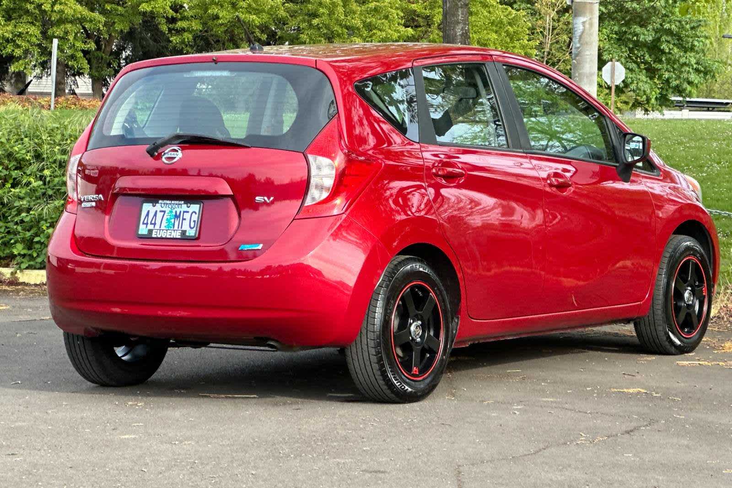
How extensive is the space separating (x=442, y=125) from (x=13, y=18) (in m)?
57.0

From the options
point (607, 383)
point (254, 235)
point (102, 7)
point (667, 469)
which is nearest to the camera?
point (667, 469)

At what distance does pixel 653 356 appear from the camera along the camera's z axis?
25.4 ft

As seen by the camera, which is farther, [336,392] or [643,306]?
[643,306]

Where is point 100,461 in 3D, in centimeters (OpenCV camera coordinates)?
(-100, 82, 463)

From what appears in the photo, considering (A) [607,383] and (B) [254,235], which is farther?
(A) [607,383]

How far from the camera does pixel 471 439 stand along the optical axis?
201 inches

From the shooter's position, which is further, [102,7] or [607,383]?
[102,7]

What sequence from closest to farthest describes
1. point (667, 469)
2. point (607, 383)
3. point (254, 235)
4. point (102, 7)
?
point (667, 469)
point (254, 235)
point (607, 383)
point (102, 7)

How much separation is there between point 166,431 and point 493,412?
1.53 metres

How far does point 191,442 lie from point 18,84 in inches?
2510

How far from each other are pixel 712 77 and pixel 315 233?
70108 mm

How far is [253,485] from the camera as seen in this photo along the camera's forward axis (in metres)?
4.27

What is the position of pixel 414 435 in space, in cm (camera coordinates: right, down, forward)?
(20, 81, 515)

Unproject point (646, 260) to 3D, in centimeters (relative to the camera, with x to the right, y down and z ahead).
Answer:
(171, 10, 745)

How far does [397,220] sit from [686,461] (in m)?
1.72

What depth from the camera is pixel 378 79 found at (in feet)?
19.6

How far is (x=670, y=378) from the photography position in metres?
6.86

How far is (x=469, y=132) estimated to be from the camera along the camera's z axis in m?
6.35

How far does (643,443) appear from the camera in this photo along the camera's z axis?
5.07 m

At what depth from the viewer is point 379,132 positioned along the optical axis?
581 centimetres

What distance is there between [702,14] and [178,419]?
1202cm

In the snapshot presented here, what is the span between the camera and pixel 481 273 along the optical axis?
627 cm
